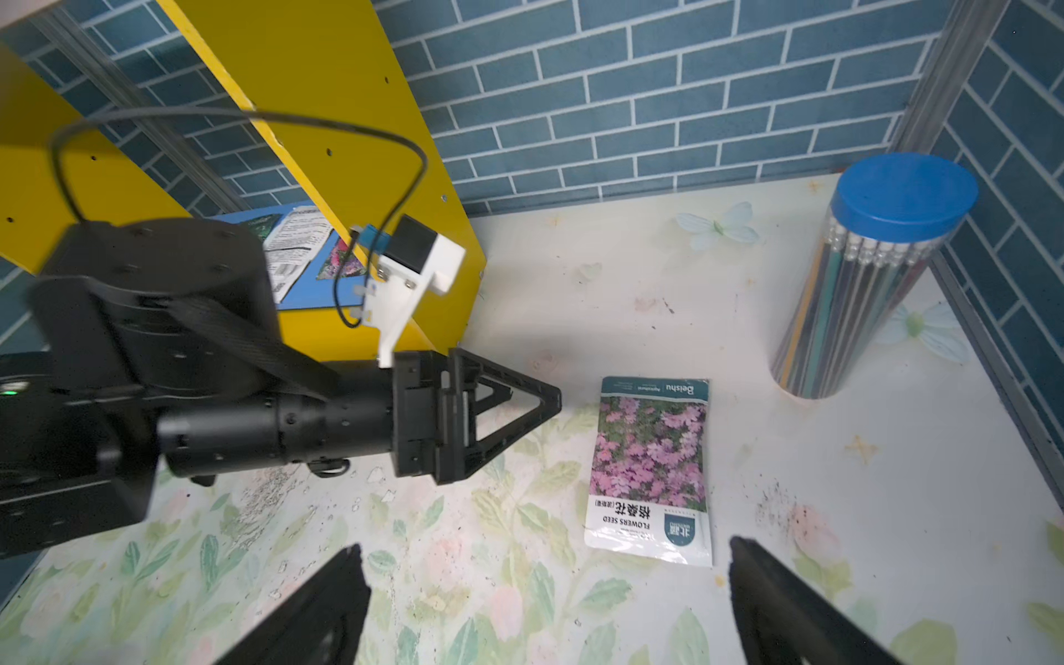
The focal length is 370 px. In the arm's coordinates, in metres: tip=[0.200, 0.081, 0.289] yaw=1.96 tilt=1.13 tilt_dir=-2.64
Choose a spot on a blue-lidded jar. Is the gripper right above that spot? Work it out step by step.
Blue-lidded jar: at (903, 199)
Where the gripper would land: (622, 625)
Error right in the picture: about 0.215 m
Error up in the picture: about 0.194 m
Picture right, in the arm's axes = (cos(yaw), sin(yaw)) = (cos(1.96), sin(1.96)) = (-0.379, 0.925)
Picture up, in the arm's axes = (-sin(yaw), cos(yaw)) = (-0.925, -0.379)
Move = error right * picture right + error up * picture up = 0.215 * (-0.379, 0.925) + 0.194 * (-0.925, -0.379) = (-0.261, 0.125) m
Goal = tip + move = (0.200, 0.081) + (-0.261, 0.125) = (-0.061, 0.206) m
Length of the move = sqrt((-0.261)^2 + 0.125^2) = 0.289 m
Lined up (within 0.02 m)? 0.289 >= 0.02, so no
